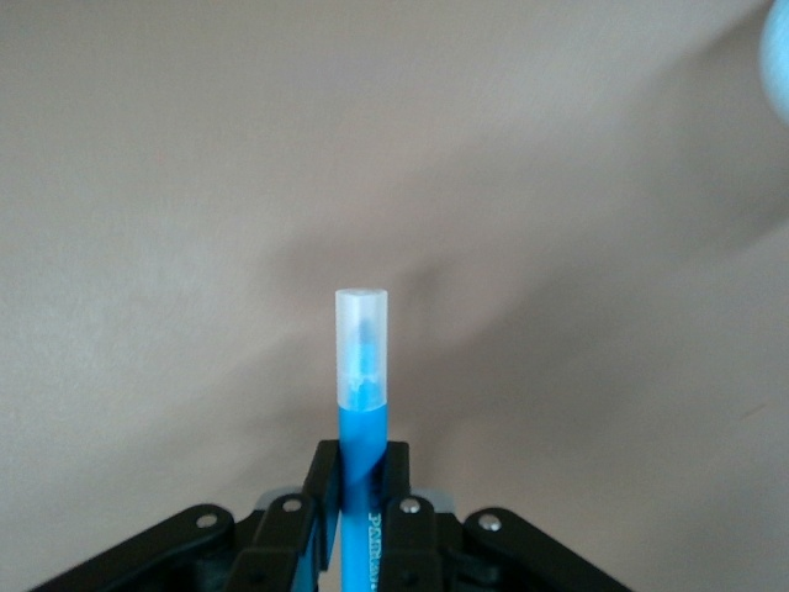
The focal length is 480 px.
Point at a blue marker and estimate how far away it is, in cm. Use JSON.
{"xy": [360, 307], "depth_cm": 14.7}
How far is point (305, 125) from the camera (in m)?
0.20
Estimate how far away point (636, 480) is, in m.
0.23
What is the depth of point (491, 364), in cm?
21.3
